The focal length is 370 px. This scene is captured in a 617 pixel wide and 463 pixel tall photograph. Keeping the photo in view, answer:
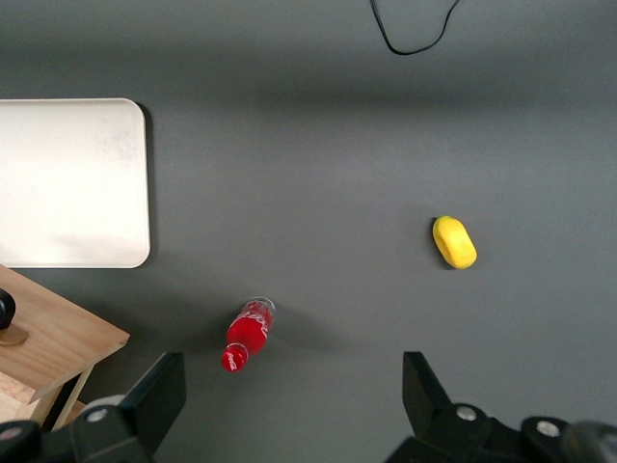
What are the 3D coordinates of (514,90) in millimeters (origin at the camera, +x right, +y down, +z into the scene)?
(317, -223, 579)

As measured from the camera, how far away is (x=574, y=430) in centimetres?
9.3

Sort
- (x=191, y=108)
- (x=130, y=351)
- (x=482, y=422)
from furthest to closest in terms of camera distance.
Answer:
(x=130, y=351) → (x=191, y=108) → (x=482, y=422)

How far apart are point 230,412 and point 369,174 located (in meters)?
0.465

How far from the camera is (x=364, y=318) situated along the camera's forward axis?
0.614 metres

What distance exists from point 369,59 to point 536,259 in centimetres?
42.0

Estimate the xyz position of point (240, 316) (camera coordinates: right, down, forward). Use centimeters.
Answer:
(-10.2, 12.0, 52.4)

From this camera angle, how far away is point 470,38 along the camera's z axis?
0.574m

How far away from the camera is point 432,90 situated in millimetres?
581

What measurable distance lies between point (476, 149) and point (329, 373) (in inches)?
17.23

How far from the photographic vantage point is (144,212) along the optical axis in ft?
1.981

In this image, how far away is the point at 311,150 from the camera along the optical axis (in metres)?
0.591

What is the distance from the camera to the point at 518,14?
570 mm

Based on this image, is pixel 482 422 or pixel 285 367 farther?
pixel 285 367

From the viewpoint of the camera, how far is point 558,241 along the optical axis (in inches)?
23.55

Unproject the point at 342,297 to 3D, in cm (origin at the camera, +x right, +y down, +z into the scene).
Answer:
(4.9, 10.8, 61.1)

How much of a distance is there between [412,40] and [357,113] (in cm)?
14.0

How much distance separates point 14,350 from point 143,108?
1.293 ft

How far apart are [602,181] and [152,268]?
742 millimetres

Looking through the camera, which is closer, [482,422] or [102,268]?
[482,422]

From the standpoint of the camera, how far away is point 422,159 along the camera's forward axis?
0.590 m

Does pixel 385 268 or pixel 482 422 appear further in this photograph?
pixel 385 268

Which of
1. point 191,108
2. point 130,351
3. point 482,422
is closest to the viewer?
point 482,422
